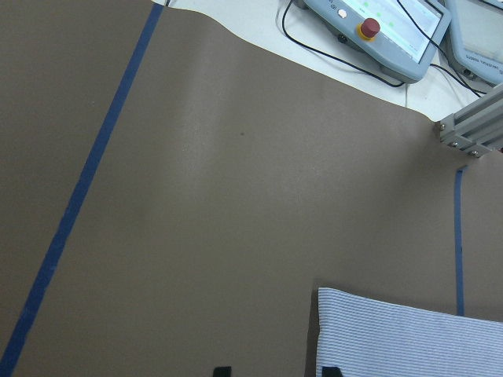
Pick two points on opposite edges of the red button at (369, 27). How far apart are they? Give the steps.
Actual size: about 3.0 cm
Edges: (363, 34), (376, 20)
Apparent size = sqrt((376 - 363)^2 + (34 - 20)^2) = 19 px
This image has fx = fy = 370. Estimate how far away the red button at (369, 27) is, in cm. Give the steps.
Distance = focal length * actual size / apparent size = 370 * 3.0 / 19 = 58.4 cm
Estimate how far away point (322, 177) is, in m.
0.39
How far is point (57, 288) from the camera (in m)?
0.27
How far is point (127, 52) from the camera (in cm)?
35.4
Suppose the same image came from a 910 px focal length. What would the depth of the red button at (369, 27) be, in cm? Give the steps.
Distance = focal length * actual size / apparent size = 910 * 3.0 / 19 = 143.7 cm
